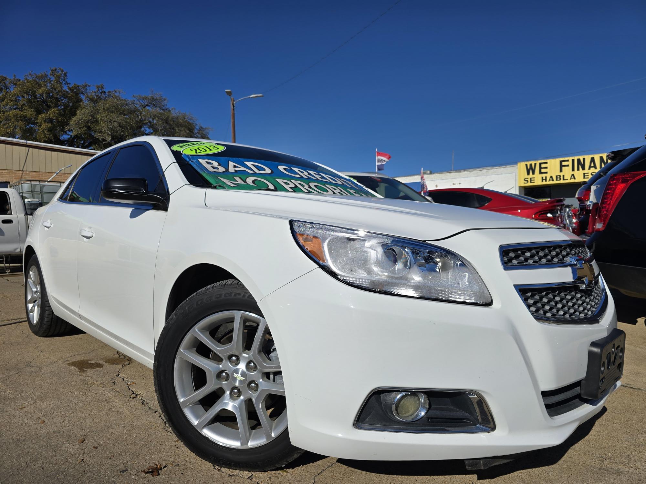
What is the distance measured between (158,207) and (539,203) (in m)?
5.36

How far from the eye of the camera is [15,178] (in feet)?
66.1

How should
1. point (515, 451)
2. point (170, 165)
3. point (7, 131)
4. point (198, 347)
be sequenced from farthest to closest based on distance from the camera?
point (7, 131)
point (170, 165)
point (198, 347)
point (515, 451)

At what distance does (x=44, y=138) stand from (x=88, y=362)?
32.3 meters

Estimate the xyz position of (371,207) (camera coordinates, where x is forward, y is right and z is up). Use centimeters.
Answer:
(184, 20, 14)

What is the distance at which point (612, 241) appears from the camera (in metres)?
3.18

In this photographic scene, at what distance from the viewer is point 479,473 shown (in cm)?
184

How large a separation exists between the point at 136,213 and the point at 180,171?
323 millimetres

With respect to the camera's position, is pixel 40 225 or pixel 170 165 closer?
pixel 170 165

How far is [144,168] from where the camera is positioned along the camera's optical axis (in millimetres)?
2674

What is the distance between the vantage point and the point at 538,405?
1479 millimetres

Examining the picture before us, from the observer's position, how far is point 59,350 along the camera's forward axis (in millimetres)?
3359

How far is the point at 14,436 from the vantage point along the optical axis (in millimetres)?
2072

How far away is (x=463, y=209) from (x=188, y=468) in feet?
5.50

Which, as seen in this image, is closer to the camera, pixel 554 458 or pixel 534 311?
pixel 534 311

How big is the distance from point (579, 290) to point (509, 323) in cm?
51

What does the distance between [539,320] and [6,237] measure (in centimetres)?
1004

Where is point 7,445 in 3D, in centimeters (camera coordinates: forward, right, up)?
(199, -139, -90)

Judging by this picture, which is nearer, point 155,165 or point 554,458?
point 554,458

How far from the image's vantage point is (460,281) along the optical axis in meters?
1.49

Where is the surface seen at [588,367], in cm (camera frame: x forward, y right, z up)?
(162, 95, -45)

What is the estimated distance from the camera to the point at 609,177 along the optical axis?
3416mm

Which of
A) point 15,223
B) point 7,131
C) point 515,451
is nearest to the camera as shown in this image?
point 515,451
